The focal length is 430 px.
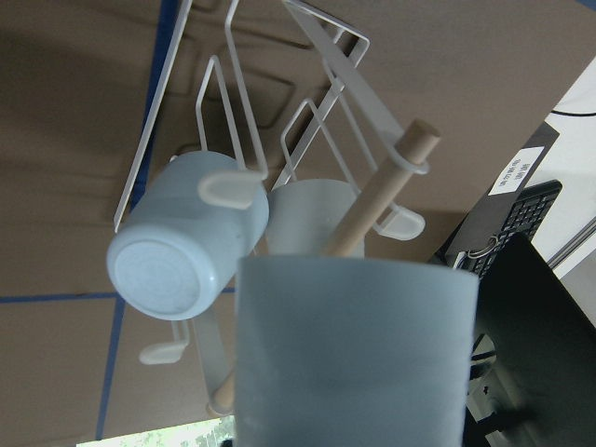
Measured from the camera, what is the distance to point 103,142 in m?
0.319

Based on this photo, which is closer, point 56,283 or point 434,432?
point 434,432

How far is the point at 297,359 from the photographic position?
10.6 cm

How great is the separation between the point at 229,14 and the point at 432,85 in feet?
0.634

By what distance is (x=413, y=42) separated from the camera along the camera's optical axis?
1.122 ft

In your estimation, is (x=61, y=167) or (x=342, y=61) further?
(x=61, y=167)

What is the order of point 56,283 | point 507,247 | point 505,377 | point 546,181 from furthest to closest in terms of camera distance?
point 546,181
point 505,377
point 507,247
point 56,283

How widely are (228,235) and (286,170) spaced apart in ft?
0.601

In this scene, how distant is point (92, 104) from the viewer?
296 millimetres

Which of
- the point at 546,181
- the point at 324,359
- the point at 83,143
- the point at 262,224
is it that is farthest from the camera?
the point at 546,181

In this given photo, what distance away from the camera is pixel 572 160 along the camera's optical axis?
0.730m

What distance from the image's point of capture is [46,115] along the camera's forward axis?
29.1 cm

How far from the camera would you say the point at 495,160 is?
0.490 m

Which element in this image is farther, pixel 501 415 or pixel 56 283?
pixel 501 415

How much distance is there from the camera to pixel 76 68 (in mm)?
276

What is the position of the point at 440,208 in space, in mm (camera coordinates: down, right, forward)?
(-17, 173, 526)

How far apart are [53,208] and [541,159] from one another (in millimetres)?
582

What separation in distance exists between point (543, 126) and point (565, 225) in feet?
1.467

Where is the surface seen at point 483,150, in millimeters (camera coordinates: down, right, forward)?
(-78, 202, 471)

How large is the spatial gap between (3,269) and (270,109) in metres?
0.272

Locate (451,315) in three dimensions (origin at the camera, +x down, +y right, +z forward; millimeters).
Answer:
(24, 40, 113)

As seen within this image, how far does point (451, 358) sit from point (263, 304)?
5.2cm

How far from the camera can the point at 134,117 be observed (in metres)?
0.313
